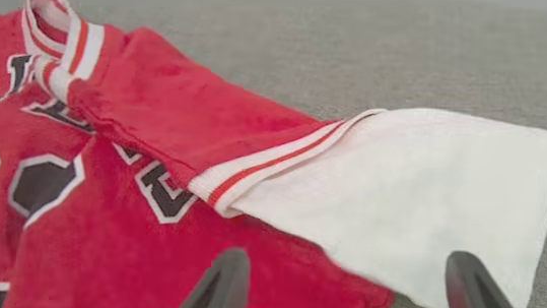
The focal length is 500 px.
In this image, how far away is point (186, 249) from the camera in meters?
0.193

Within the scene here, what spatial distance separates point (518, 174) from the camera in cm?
18.6

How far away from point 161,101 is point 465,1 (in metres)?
0.242

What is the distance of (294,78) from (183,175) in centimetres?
12.3

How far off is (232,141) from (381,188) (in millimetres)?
63

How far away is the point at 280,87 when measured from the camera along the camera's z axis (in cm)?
28.9

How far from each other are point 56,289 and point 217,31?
0.204m

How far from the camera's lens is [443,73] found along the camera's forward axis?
0.955 feet

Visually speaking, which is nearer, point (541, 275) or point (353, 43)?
point (541, 275)

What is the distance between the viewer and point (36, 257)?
0.175 metres

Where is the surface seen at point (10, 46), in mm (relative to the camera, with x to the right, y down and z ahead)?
(-124, -51, 259)

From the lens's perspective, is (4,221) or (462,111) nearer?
(4,221)

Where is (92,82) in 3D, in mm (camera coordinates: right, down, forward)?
(-75, -30, 224)

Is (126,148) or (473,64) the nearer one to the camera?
(126,148)

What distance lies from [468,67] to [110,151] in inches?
8.21

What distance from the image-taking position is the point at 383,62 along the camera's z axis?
0.989 feet

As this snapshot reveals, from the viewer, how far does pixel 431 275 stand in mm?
167

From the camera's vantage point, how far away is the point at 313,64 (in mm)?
303

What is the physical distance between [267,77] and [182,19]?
8.7cm

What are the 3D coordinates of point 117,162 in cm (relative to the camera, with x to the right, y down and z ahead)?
(-5.9, 0.3, 20.3)

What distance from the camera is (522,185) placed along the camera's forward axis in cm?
18.4
